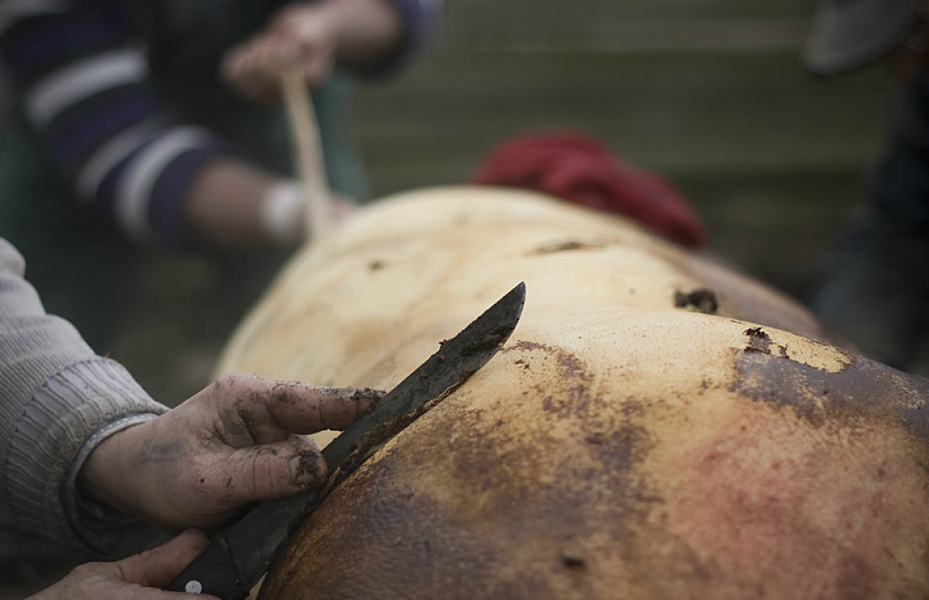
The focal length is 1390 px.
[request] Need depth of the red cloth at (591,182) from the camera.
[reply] I'd estimate 137.6cm.
